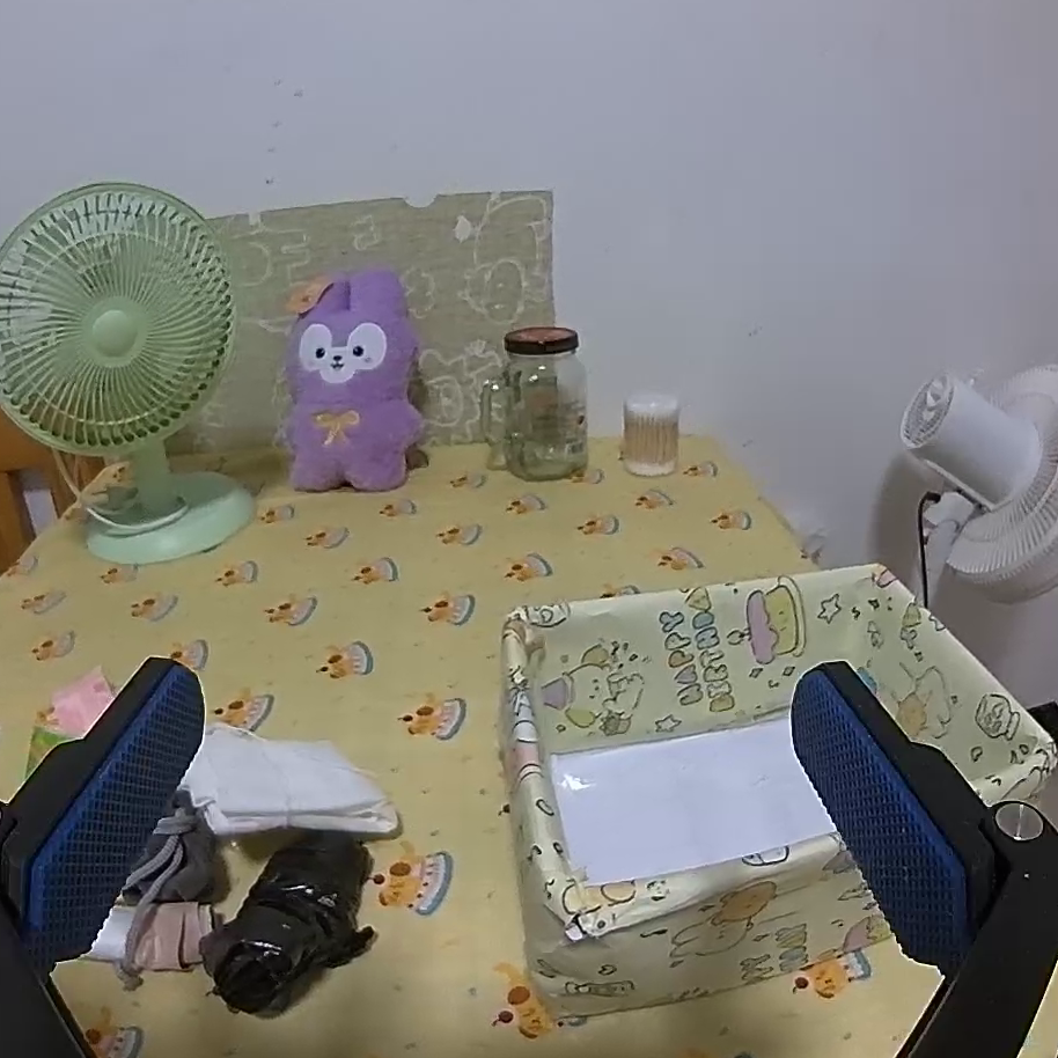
With fake shallow focus locked on the nearest part of the scene, which of the cartoon-printed soft pack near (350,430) or the green fan near (105,299) would look softer?
The cartoon-printed soft pack
For someone facing the camera, would it be right to tell them the cartoon-printed soft pack is on their right compared to the white fan near (1031,450)?
Yes
To set a cup at the far right of the pair in the image, next to which object should it go, the white fan near (1031,450) or the green fan near (105,299)?
The white fan
Does the cartoon-printed soft pack fail to be nearer the camera than the green fan near (105,299)?
Yes
Seen from the camera, which direction should I sweep my arm to get from the cartoon-printed soft pack over to the green fan near (105,299): left or right?
Left
